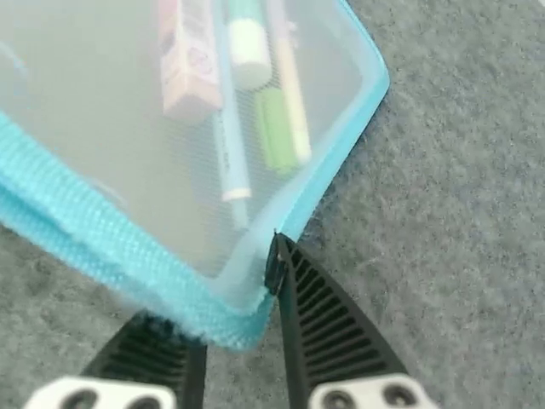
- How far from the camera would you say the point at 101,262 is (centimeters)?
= 8.9
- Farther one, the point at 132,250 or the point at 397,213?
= point at 397,213
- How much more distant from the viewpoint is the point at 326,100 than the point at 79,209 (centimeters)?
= 10.9
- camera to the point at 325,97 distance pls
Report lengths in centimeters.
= 19.7
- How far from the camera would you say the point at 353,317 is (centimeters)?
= 9.6
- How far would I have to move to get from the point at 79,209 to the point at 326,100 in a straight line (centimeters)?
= 14.0
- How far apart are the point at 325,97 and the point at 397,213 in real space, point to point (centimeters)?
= 7.4
